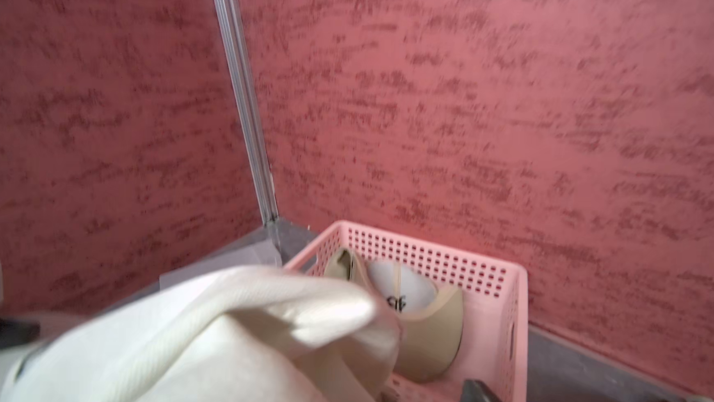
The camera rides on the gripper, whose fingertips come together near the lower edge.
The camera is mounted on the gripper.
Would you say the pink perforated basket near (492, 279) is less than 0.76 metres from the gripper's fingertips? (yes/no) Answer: Yes.
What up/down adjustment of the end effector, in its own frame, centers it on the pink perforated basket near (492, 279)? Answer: 0.166 metres down.
